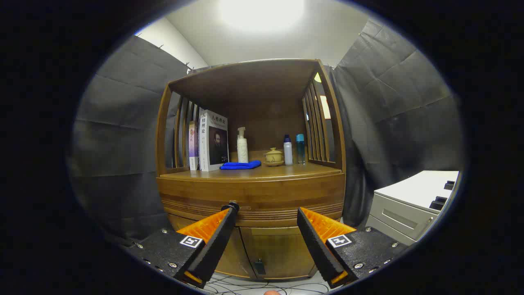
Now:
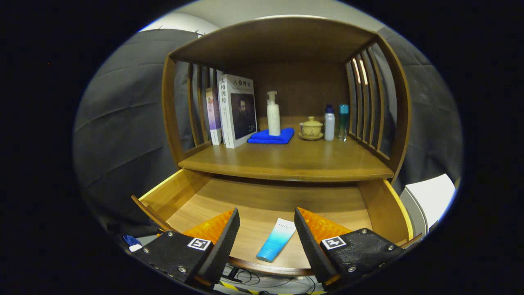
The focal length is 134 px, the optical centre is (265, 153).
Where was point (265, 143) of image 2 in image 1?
[235, 168]
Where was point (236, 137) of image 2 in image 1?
[211, 163]
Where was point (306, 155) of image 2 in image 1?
[266, 171]
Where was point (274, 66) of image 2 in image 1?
[245, 107]
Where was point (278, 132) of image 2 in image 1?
[246, 161]
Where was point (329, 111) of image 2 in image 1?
[287, 140]
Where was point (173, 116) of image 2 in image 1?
[163, 137]
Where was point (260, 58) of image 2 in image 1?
[234, 99]
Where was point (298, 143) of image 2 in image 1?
[263, 168]
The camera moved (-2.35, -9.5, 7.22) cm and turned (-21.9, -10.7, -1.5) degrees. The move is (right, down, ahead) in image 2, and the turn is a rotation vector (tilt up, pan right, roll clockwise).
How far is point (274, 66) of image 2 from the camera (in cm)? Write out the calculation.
In image 1: (245, 107)
Lens distortion: too large to triangulate
Estimated depth ≈ 47.2 cm
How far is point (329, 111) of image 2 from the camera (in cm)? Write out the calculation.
In image 1: (287, 140)
Lens distortion: too large to triangulate
Estimated depth ≈ 39.4 cm
